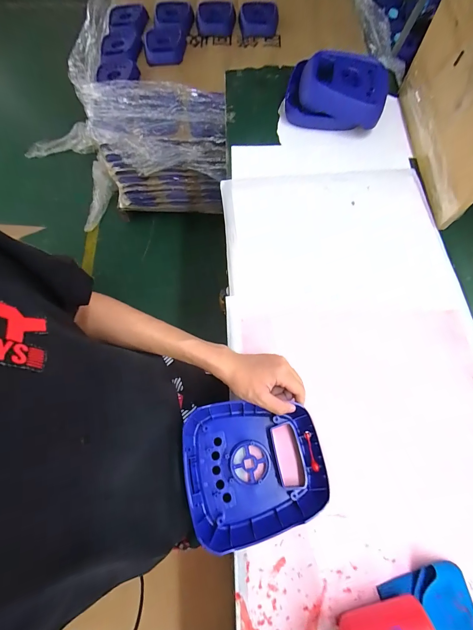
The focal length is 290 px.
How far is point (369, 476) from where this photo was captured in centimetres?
41.7

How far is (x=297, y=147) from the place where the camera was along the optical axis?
0.658 m

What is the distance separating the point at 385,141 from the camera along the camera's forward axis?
0.633 m

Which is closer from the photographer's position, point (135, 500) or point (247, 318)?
point (135, 500)

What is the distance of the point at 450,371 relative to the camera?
0.463 m

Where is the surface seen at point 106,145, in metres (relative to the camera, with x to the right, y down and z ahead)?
(-0.486, -0.631, 1.075)

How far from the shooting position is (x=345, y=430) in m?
0.446

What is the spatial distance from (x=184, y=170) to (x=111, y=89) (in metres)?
0.351

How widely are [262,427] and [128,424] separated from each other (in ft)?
0.642

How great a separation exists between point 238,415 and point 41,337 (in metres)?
0.289

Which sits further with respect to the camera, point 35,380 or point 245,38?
point 245,38

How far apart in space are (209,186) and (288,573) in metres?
1.278

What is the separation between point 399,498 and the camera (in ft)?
1.333

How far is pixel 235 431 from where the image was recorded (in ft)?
1.368

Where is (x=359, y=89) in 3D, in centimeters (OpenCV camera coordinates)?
(25.8, -47.4, 60.7)

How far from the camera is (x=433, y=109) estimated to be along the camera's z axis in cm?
58.7

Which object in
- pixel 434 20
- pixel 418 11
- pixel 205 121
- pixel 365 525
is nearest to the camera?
pixel 365 525

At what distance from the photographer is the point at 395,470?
0.422m

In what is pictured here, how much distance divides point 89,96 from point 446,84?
111.4 cm

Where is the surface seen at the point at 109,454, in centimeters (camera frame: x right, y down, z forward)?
(-12.2, 13.3, 27.6)

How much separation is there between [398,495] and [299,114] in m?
0.746

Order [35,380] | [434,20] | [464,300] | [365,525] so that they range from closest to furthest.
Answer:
1. [35,380]
2. [365,525]
3. [464,300]
4. [434,20]

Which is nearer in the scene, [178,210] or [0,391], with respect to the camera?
[0,391]
